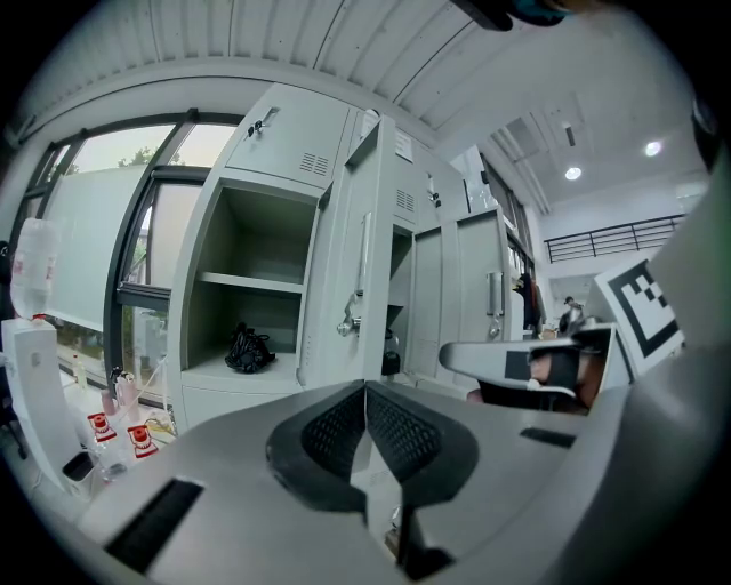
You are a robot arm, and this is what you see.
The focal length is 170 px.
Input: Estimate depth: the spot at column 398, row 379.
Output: ~44.9 centimetres
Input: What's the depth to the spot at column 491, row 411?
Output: ~5.7 centimetres
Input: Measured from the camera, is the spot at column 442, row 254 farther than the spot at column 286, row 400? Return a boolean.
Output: True
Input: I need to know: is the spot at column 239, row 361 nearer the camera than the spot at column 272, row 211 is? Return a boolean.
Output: True
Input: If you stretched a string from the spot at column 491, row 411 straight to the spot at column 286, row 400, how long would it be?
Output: ~10.1 centimetres
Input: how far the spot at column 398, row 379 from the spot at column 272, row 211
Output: ~59.3 centimetres
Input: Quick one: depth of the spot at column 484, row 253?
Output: ~34.4 centimetres
